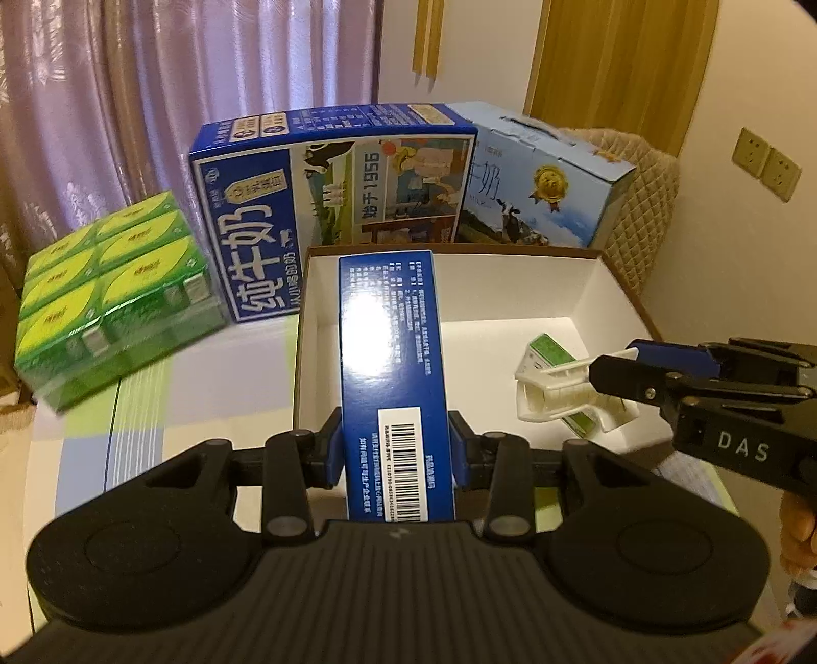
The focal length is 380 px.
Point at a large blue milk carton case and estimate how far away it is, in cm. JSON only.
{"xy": [332, 205], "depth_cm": 36.8}
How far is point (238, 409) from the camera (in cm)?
36.9
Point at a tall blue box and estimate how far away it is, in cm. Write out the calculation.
Pixel: (391, 358)
Edges: (340, 390), (445, 385)
Span in pixels = √((445 - 340)² + (390 - 385)²) = 105 px
Actual span ≈ 3.8 cm
Depth = focal length × actual span / span in pixels = 380 × 3.8 / 105 = 13.8 cm
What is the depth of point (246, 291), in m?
0.414
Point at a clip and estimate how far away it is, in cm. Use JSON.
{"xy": [562, 391], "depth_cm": 18.7}
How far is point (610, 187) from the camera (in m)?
0.357
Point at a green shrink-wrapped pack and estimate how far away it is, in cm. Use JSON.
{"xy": [113, 286], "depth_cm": 33.7}
